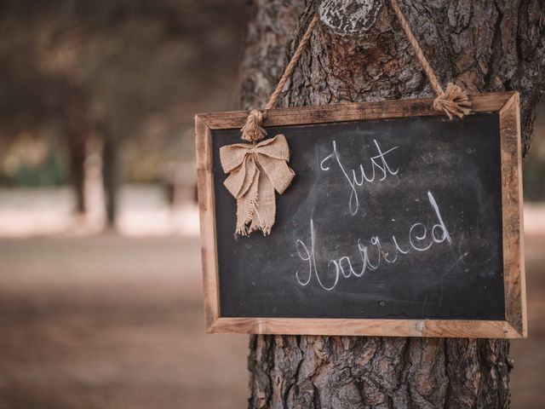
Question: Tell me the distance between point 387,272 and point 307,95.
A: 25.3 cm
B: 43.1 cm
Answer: A: 25.3 cm

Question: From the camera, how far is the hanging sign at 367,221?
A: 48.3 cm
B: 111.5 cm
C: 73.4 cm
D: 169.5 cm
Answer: B: 111.5 cm

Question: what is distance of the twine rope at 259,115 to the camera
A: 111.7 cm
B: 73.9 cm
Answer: A: 111.7 cm

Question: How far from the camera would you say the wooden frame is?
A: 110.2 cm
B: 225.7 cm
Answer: A: 110.2 cm

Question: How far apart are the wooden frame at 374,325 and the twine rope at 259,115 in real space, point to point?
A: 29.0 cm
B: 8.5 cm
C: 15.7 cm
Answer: A: 29.0 cm

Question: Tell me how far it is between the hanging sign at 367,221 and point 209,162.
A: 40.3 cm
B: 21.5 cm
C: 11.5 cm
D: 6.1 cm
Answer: B: 21.5 cm

